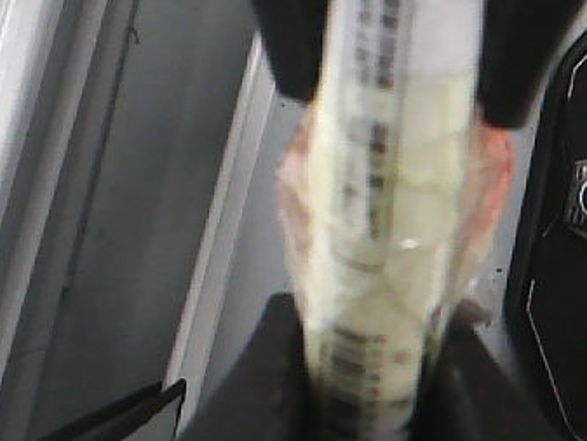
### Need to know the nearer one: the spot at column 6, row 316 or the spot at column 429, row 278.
The spot at column 429, row 278

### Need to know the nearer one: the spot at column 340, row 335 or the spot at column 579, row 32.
The spot at column 340, row 335

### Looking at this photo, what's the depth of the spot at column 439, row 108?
Approximately 3.1 in

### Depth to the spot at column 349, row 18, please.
Approximately 2.9 in

